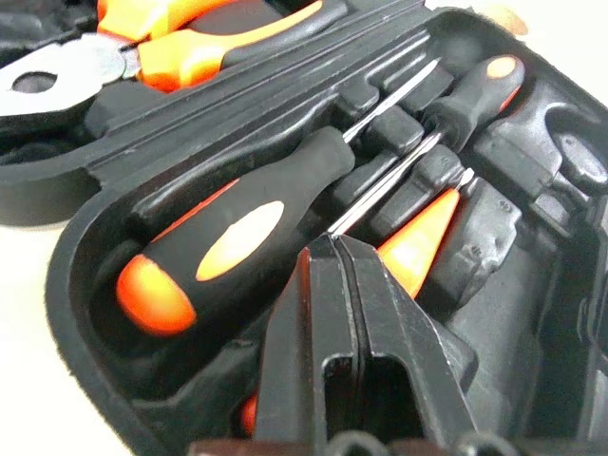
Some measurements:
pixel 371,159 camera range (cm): 14.2
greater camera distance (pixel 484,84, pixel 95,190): pixel 484,84
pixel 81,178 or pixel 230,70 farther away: pixel 230,70
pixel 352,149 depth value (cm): 14.1
